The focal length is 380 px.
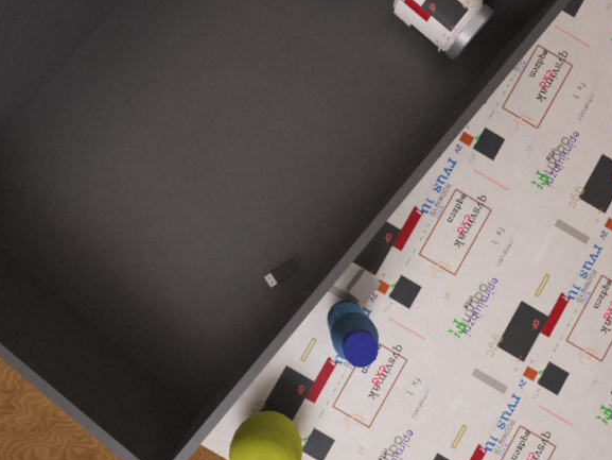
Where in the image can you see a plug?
(281,272)

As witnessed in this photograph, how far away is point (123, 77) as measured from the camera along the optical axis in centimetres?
45.0

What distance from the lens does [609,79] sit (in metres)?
0.452

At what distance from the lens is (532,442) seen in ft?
1.452

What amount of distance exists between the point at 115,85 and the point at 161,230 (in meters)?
0.178

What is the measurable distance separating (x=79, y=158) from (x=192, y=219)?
0.149m

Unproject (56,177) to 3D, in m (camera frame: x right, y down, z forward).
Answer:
(-0.288, -0.060, 0.448)

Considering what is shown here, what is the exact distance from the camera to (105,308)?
1.457ft

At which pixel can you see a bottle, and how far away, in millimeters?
(352, 334), 324 millimeters

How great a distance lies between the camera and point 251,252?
445mm

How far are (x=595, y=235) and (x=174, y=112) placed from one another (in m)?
0.525

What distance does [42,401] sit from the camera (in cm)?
72.6

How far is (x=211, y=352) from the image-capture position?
1.453 feet

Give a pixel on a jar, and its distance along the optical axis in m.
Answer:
(441, 10), 0.391 m

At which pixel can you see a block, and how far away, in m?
(363, 286), 0.412 m

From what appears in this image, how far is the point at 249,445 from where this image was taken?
0.380 m

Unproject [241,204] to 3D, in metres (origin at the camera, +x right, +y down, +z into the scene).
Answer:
(-0.075, -0.030, 0.447)
